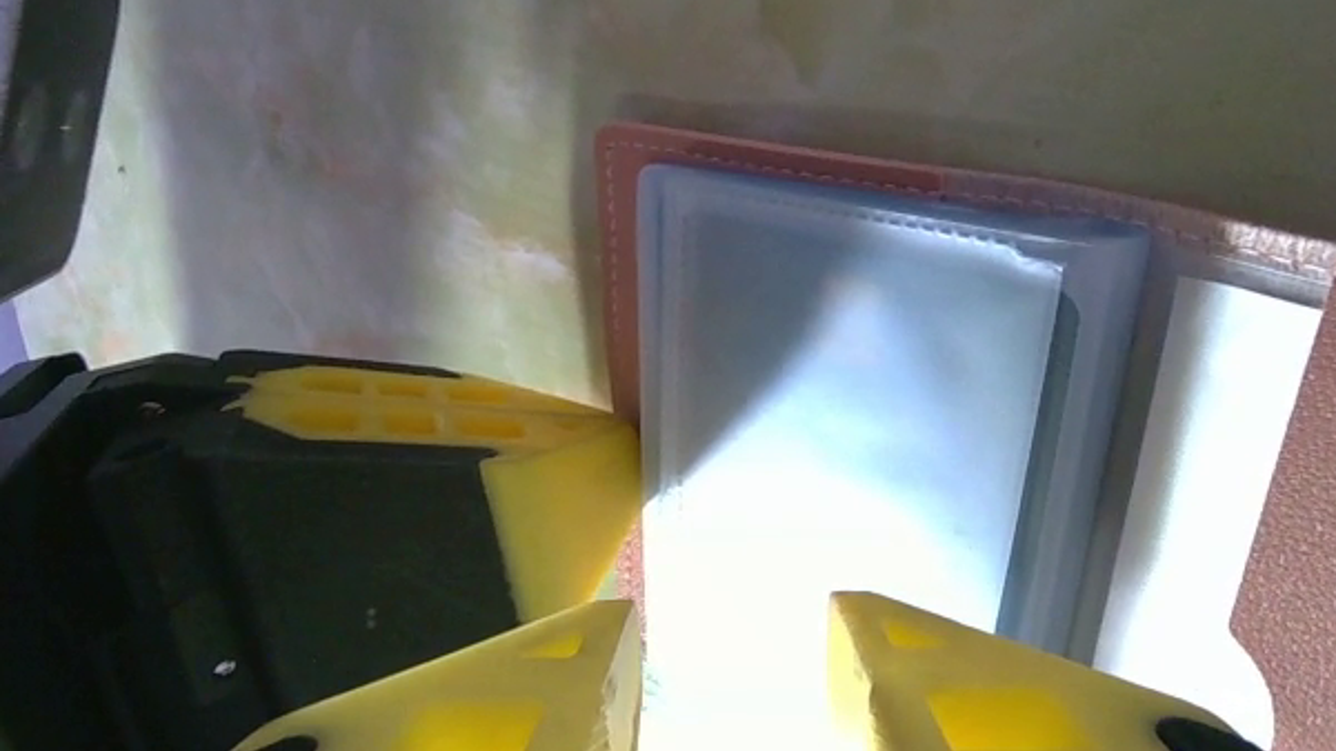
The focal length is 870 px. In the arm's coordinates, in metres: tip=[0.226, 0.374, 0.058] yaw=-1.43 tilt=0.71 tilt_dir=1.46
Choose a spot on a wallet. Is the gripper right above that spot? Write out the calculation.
Wallet: pixel (1261, 469)
Where the gripper would land: (871, 526)
Error right in the picture ≈ 0.042 m
Error up in the picture ≈ 0.019 m
Picture right, in the arm's axes = (cos(yaw), sin(yaw)) = (cos(-1.43), sin(-1.43)) = (0.140, -0.990)
Picture up, in the arm's axes = (-sin(yaw), cos(yaw)) = (0.990, 0.140)
Move = error right * picture right + error up * picture up = 0.042 * (0.140, -0.990) + 0.019 * (0.990, 0.140) = (0.025, -0.039) m
Target = tip + move = (0.226, 0.374) + (0.025, -0.039) = (0.251, 0.335) m
Distance to move = sqrt(0.025^2 + (-0.039)^2) = 0.046 m
Lined up (within 0.02 m)? 0.046 >= 0.02, so no
